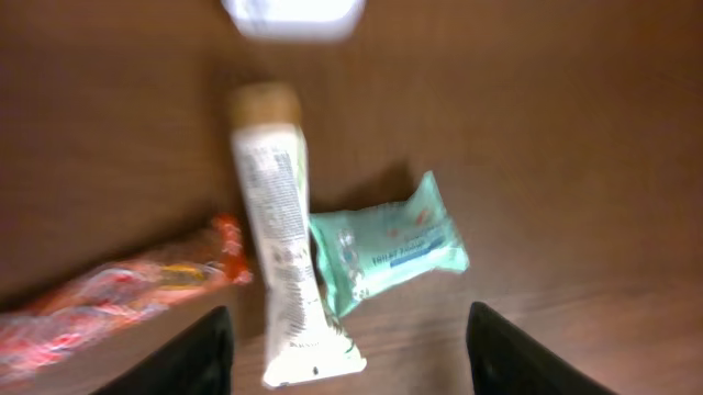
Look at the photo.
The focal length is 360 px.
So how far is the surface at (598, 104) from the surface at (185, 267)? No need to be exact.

45 cm.

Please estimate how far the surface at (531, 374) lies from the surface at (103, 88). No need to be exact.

30 cm.

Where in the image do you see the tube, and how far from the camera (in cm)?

(279, 224), 25 cm

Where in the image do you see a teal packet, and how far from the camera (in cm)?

(387, 247), 29 cm

